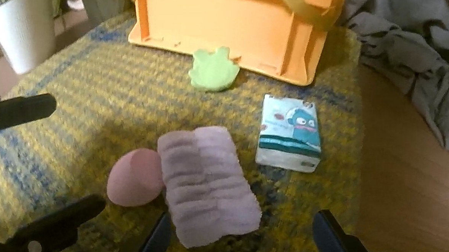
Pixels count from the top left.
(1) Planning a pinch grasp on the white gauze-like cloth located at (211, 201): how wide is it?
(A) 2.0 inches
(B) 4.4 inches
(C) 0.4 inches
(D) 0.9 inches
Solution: (A)
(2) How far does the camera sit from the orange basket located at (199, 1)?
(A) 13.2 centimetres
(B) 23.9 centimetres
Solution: (B)
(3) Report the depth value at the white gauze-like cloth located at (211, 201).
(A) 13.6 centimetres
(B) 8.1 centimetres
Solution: (A)
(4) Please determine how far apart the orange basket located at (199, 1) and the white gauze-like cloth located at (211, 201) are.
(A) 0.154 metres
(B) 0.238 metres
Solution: (B)
